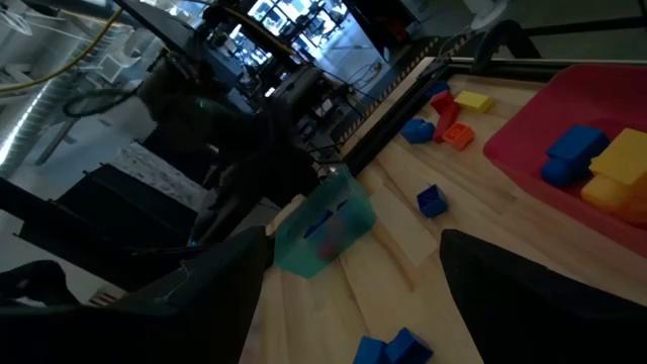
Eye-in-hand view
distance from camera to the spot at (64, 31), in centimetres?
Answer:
roughly 358.1 cm
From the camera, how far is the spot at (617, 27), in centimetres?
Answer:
roughly 153.1 cm
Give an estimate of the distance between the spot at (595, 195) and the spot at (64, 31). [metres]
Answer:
roughly 4.855 m
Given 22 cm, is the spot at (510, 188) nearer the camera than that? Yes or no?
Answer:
no
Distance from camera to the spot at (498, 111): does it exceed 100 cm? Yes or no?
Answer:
no
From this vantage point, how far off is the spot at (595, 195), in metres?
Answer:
roughly 0.243 m
